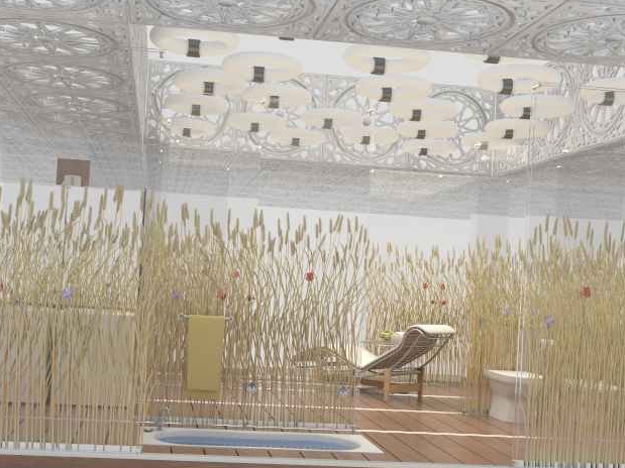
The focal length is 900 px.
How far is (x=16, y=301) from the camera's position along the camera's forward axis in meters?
5.53

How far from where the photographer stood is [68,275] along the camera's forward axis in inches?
220

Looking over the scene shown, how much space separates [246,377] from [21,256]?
220cm

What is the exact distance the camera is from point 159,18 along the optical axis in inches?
225

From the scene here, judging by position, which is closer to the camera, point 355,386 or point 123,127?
point 123,127

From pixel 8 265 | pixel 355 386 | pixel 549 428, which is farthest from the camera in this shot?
pixel 355 386

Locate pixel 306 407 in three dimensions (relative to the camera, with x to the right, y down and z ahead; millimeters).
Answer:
(-49, 1384, 7077)

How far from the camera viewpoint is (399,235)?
1114 cm

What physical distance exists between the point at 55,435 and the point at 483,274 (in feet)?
15.1

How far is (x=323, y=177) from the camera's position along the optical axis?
23.6 ft

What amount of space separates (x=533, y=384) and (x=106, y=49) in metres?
3.58

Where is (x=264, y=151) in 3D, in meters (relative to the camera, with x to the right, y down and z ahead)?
(-0.39, -0.65, 7.11)

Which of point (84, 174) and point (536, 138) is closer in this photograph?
point (84, 174)

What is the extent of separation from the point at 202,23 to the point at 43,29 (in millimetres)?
1172

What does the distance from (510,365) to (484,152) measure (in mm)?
2060

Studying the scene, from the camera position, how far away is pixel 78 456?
557cm

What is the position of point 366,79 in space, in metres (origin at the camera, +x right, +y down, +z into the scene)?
(0.49, -1.43, 8.40)

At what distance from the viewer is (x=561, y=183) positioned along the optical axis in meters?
6.19

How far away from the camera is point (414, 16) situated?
5466mm

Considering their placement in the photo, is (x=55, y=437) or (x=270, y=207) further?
(x=270, y=207)

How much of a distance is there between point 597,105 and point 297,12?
2.22 m

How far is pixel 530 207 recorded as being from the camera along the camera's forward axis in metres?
6.14

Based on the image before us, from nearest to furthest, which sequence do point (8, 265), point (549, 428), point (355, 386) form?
point (8, 265) < point (549, 428) < point (355, 386)
